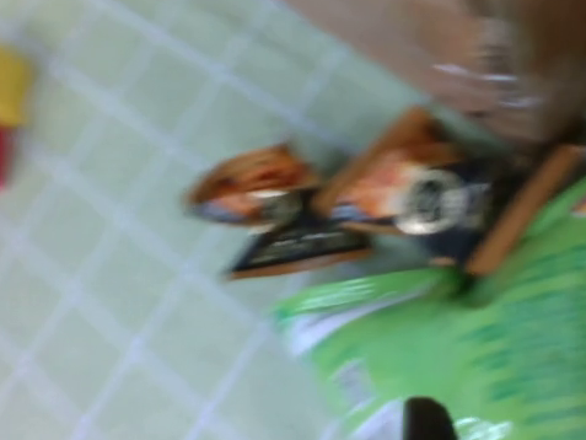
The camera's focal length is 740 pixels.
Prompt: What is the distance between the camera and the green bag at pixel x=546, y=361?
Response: 194 millimetres.

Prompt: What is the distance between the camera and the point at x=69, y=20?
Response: 410 millimetres.

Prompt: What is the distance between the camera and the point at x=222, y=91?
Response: 353 millimetres.

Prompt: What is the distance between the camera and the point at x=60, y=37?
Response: 408 millimetres.

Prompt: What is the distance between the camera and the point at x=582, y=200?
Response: 232 millimetres.

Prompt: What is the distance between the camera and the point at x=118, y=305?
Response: 339 millimetres.

